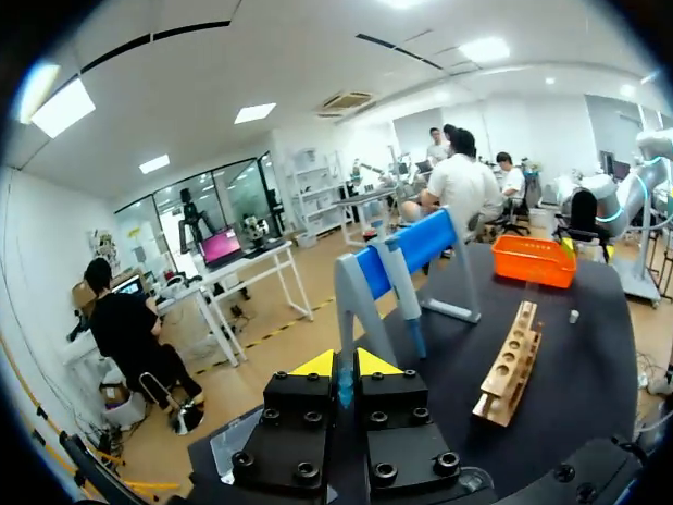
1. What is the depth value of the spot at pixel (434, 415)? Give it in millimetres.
Roughly 288 millimetres.
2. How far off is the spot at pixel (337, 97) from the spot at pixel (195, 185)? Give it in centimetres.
~380.0 centimetres
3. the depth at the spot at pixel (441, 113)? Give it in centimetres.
The spot at pixel (441, 113) sits about 456.4 centimetres away.
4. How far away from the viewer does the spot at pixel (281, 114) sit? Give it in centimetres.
362.1 centimetres.
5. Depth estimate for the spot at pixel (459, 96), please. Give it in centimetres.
I'd say 354.6 centimetres.
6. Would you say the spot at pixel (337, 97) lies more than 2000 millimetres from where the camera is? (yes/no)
yes
